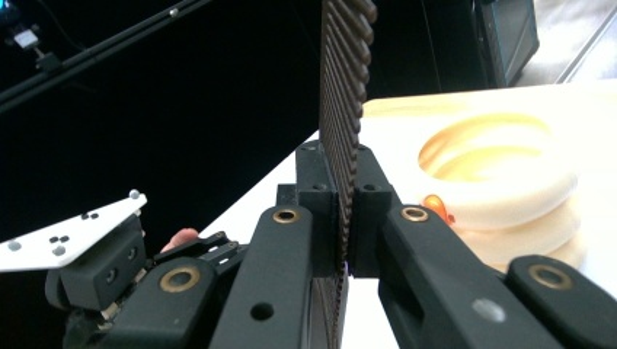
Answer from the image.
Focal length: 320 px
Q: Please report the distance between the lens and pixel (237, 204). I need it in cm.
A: 51.7 cm.
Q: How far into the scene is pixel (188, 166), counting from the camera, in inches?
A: 45.7 in.
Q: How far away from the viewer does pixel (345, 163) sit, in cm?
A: 7.7 cm.
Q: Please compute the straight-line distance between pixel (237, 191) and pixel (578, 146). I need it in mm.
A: 1139 mm.
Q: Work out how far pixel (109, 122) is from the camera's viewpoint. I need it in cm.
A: 99.1 cm.
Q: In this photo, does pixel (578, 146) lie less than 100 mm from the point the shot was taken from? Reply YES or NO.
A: NO.
